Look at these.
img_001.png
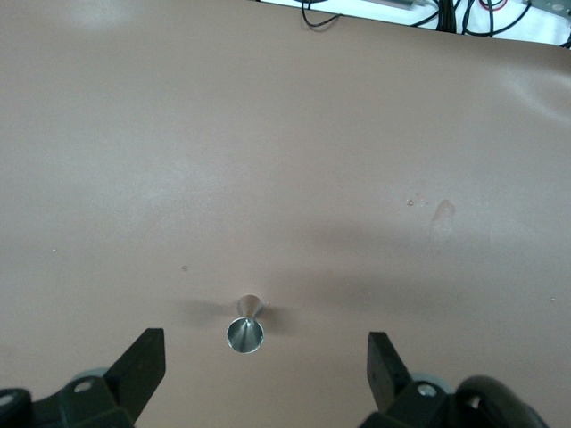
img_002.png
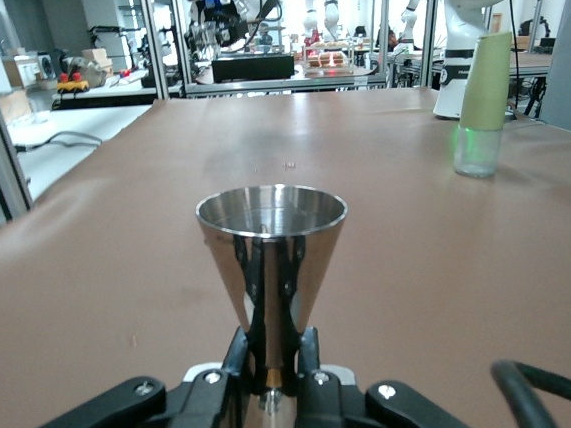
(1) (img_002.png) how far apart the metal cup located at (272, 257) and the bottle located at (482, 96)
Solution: That's roughly 65.5 centimeters.
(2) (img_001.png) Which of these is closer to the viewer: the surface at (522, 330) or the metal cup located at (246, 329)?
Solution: I'd say the metal cup located at (246, 329).
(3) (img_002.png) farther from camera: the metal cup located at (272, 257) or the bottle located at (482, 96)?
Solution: The bottle, by depth.
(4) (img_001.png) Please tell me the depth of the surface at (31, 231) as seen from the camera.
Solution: Estimated at 53.5 centimeters.
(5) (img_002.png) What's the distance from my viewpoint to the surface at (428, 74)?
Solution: Roughly 171.9 centimeters.
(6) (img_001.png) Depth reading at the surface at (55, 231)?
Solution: It's about 53.7 centimeters away.
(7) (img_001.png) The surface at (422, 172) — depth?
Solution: Close to 56.9 centimeters.
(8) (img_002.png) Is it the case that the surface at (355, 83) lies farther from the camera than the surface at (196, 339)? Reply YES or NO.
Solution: YES.
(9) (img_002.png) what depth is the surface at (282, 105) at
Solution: Roughly 146.6 centimeters from the viewpoint.
